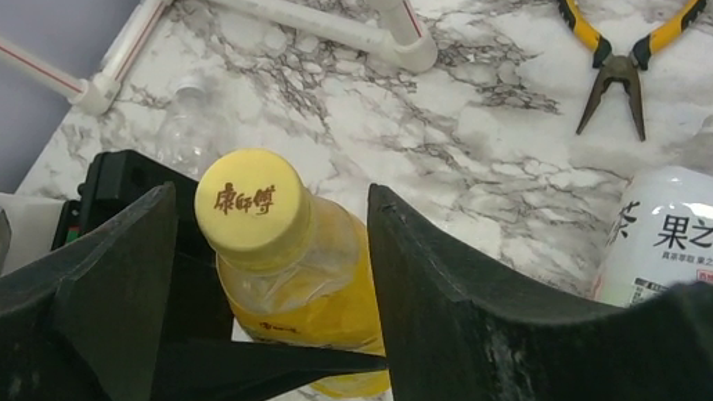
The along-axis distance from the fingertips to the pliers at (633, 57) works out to 8.9 inches.
